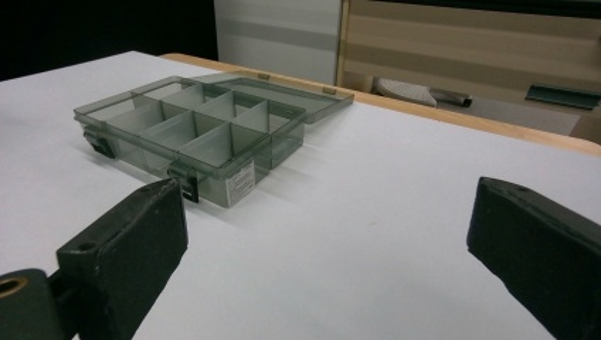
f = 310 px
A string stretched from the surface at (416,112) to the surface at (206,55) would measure 1422 millimetres.
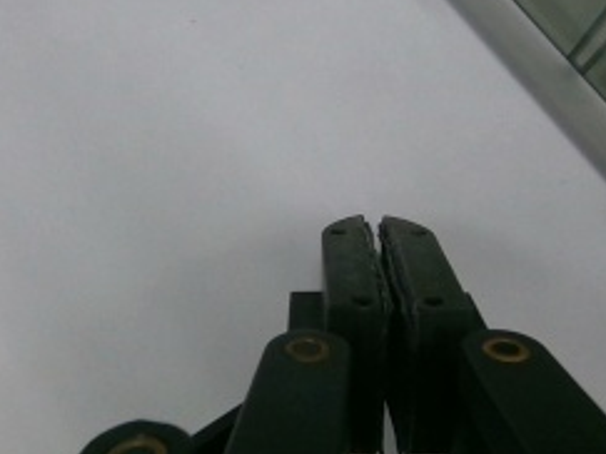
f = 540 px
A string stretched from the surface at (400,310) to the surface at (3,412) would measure 90 millimetres.
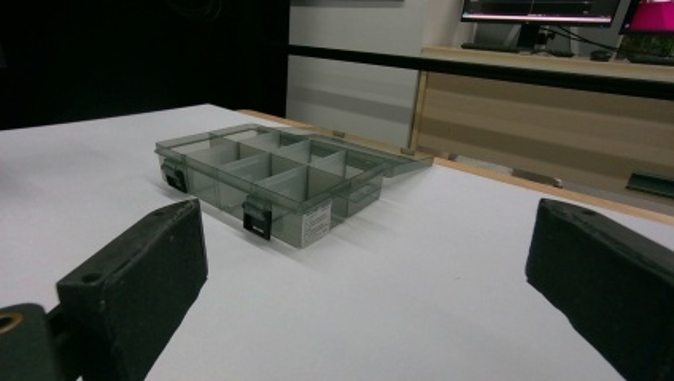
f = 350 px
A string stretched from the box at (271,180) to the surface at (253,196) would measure 22 millimetres.
